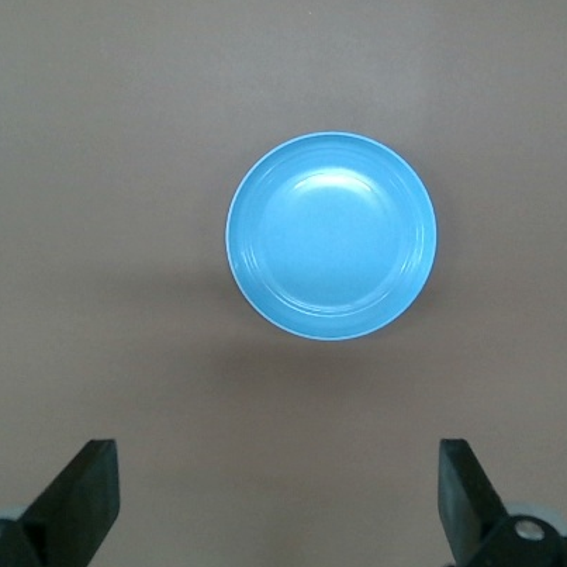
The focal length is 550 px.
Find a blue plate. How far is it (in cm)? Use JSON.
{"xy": [329, 232], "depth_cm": 52.9}
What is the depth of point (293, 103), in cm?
51.7
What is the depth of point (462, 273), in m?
0.542
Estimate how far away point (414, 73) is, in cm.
51.5
